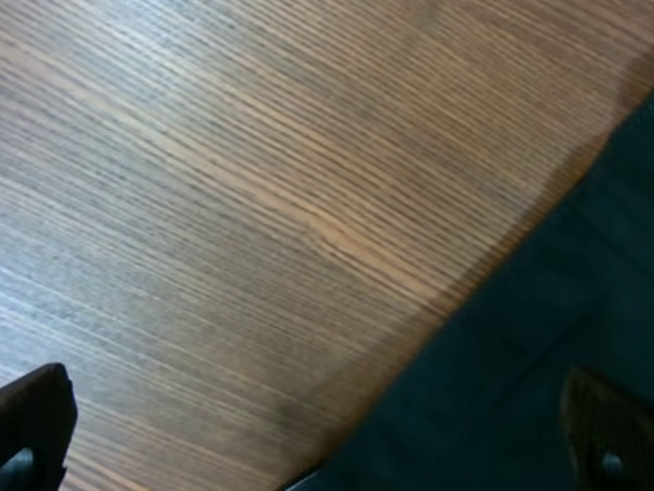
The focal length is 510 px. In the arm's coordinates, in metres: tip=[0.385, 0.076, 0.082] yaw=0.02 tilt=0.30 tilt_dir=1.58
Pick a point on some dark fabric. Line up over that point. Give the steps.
Dark fabric: at (653, 289)
Where the gripper would land: (318, 265)
Offset right in the image ≈ 0.128 m
Offset up in the image ≈ -0.010 m
Image right, in the arm's axes = (cos(yaw), sin(yaw)) = (cos(0.02), sin(0.02)) = (1.000, 0.020)
Image up, in the arm's axes = (-sin(yaw), cos(yaw)) = (-0.020, 1.000)
Move = offset right × image right + offset up × image up = 0.128 × (1.000, 0.020) + (-0.010) × (-0.020, 1.000) = (0.128, -0.007) m
Target = tip + move = (0.385, 0.076) + (0.128, -0.007) = (0.513, 0.069) m
Distance to move = √(0.128² + (-0.007)²) = 0.128 m
Lined up before moving (within 0.02 m)? 0.128 ≥ 0.02, so no
